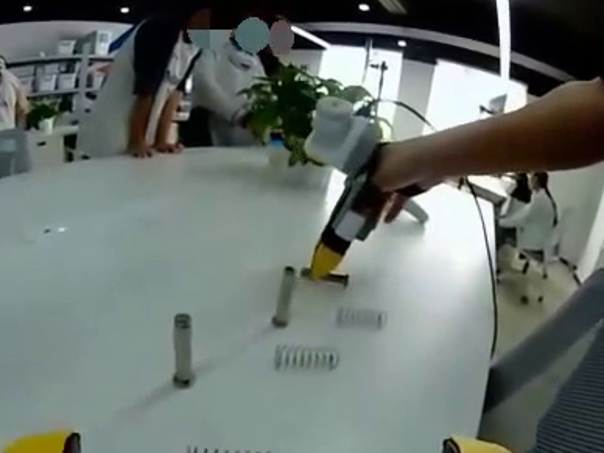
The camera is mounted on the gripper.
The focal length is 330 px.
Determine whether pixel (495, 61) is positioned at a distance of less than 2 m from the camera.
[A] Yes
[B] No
[B]

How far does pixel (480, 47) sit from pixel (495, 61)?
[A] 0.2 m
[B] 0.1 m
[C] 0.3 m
[C]

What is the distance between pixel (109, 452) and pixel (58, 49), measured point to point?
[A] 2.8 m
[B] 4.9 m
[B]

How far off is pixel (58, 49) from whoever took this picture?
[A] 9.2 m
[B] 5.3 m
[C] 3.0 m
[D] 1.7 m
[C]

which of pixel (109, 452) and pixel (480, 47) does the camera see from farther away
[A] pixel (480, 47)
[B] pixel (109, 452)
[A]

